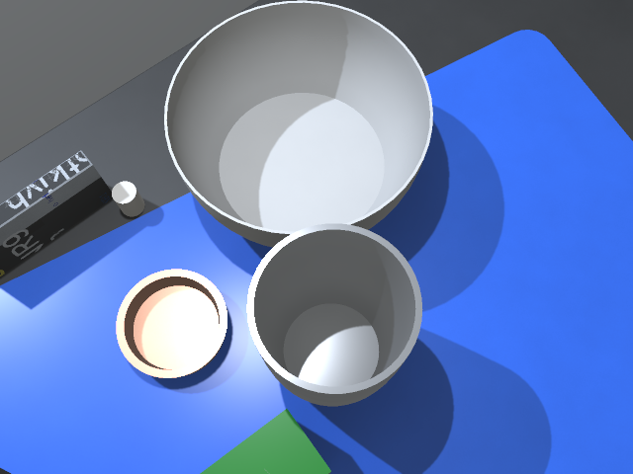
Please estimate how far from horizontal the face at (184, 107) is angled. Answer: Roughly 81 deg
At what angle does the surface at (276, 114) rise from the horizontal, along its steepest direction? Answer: Roughly 0 deg
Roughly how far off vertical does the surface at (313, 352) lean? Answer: Roughly 90 deg
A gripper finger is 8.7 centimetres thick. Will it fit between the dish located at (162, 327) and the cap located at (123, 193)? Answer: No
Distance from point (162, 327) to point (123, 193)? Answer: Roughly 8.4 centimetres
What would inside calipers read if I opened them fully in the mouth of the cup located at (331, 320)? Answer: Roughly 7.0 centimetres
